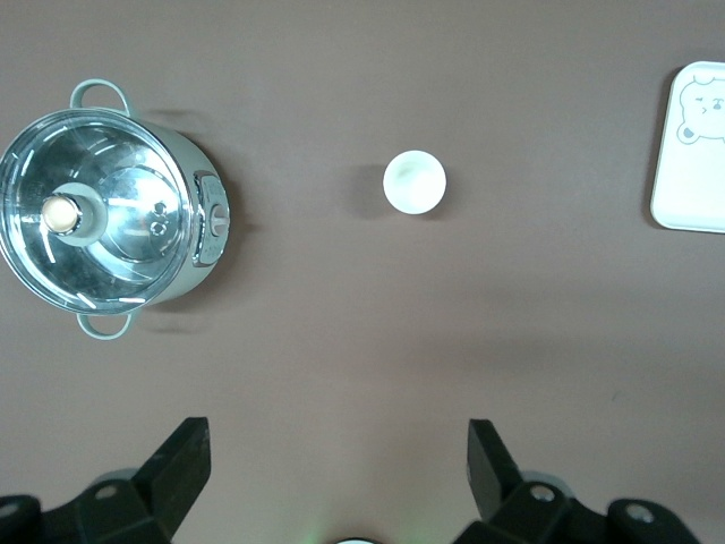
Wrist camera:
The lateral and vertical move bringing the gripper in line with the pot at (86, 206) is 29 centimetres to the left and 11 centimetres up.
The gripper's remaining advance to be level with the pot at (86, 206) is 31 centimetres.
